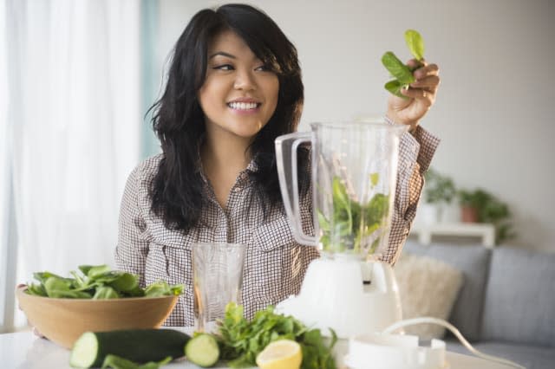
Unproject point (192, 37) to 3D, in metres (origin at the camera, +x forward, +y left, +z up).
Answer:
(1.59, 0.20, 0.34)

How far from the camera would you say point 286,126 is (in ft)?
5.61

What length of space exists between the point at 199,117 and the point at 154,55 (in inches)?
105

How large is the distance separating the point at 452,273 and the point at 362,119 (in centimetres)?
223

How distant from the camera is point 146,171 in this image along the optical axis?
67.1 inches

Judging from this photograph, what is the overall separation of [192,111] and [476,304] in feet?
6.21

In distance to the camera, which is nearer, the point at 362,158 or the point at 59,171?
the point at 362,158

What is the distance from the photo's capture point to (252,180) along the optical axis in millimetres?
1625

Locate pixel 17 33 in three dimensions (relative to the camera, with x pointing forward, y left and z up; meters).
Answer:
(2.88, 1.09, 0.63)

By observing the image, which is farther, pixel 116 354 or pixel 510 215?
pixel 510 215

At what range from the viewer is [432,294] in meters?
2.98

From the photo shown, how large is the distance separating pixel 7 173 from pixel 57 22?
0.82 m

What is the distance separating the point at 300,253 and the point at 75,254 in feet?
6.76

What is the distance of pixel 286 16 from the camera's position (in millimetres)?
4988

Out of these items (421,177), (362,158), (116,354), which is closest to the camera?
(116,354)

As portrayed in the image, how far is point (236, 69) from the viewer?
1.56m

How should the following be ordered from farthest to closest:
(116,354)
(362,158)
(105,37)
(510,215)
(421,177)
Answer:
(510,215)
(105,37)
(421,177)
(362,158)
(116,354)

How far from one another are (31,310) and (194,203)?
61 centimetres

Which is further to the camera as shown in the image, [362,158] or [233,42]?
[233,42]

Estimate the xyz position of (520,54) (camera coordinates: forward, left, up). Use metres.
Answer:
(4.95, -1.75, 0.94)

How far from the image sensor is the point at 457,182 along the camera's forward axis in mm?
5031

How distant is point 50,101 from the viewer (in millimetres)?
3137

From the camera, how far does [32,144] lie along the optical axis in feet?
9.80
